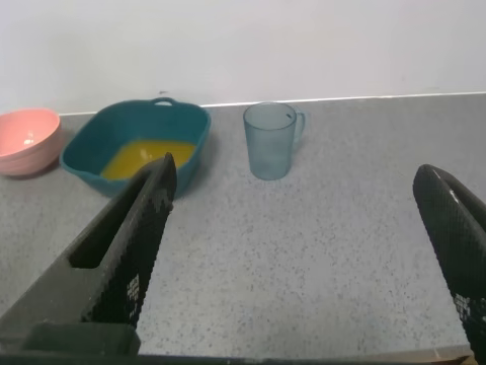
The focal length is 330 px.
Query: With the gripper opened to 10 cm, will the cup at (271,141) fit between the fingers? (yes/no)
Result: yes
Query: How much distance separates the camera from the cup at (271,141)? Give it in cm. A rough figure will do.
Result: Close to 51 cm.
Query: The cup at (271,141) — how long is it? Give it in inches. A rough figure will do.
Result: I'd guess 5 in.
